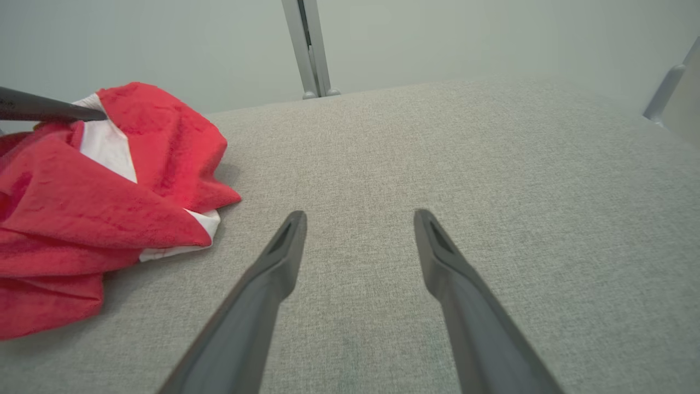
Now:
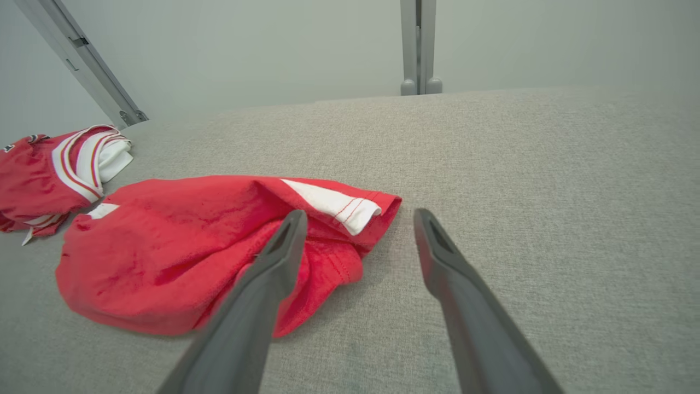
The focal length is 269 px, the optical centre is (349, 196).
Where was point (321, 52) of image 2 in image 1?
[218, 70]
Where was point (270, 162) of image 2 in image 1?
hidden
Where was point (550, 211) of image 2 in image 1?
[387, 178]
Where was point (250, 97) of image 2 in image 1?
hidden
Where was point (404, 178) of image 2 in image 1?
[267, 169]
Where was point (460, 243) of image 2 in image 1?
[307, 216]
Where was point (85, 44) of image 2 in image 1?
out of view
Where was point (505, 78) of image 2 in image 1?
[394, 85]
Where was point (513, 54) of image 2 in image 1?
[395, 63]
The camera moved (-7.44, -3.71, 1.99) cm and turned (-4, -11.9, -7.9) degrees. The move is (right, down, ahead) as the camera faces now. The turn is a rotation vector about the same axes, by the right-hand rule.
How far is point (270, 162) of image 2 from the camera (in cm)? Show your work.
Same point in image 1: hidden, so can't triangulate
Depth by eye ≈ 32.5 cm
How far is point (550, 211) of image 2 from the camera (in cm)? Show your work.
Same point in image 1: (387, 178)
Lens distortion: small
With the camera's turn undone = (387, 178) rotated by (4, 11.9, 7.9) degrees = (451, 167)
Parallax in x = 451 - 550 = -99 px
Pixels from centre = 451 - 349 = 102 px
Depth = (focal length × move right - pixels from centre × move ahead) / parallax = (269 × (-7.44) - 102 × 1.99) / (-99) = (-2001.36 - 202.98) / (-99) = -2204.34 / (-99) = 22.3 cm
